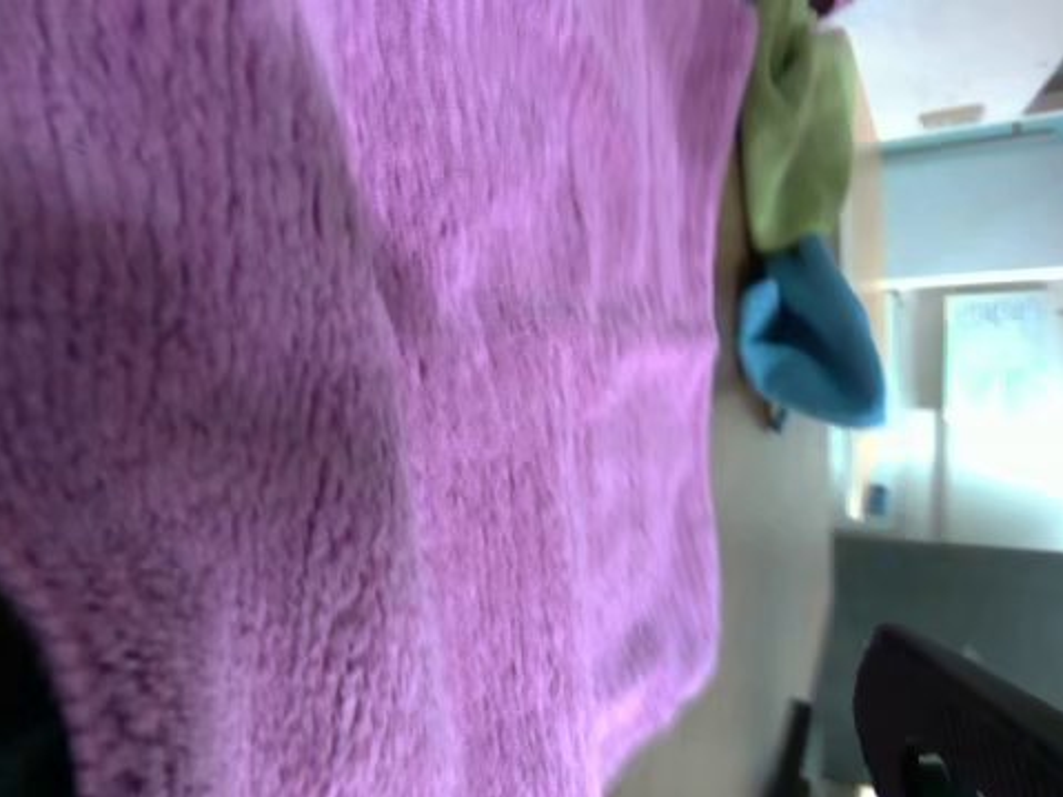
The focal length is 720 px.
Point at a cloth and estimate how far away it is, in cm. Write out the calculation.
Position in the image: (808, 354)
Opposite edges: (748, 378), (866, 319)
Size in the image = √((866 - 748)² + (378 - 319)²) = 132 px
Physical size ≈ 7.1 cm
Distance from the camera = focal length × physical size / size in the image = 720 × 7.1 / 132 = 38.7 cm
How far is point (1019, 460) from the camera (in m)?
3.126
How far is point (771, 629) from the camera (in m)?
0.518
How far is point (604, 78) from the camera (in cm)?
22.1
